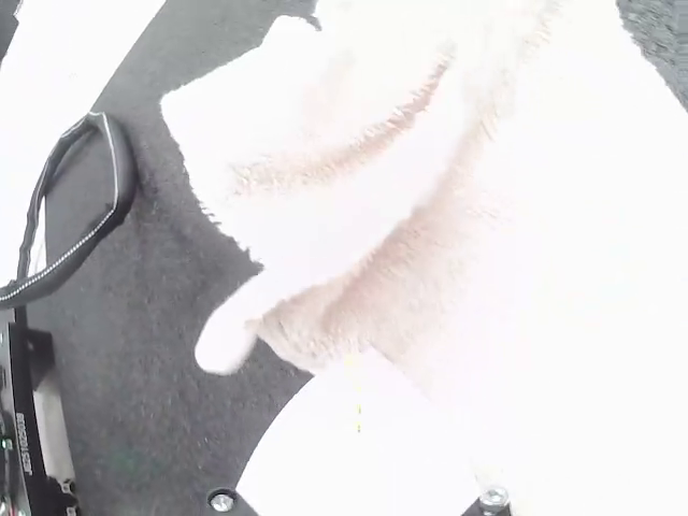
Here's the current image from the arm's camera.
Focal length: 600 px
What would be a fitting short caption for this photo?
Pale fluffy cloth on grey surface
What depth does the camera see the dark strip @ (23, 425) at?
Around 322 millimeters
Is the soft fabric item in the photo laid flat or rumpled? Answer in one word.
Rumpled
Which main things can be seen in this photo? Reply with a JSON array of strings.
["pale fluffy cloth", "black strap with white stitching", "dark circuit board edge", "white gripper part", "two screws", "grey surface"]
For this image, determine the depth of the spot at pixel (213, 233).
Around 267 millimeters
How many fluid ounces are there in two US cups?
Two US cups hold 16 US fluid ounces.
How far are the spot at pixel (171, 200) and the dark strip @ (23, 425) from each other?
Around 187 millimeters
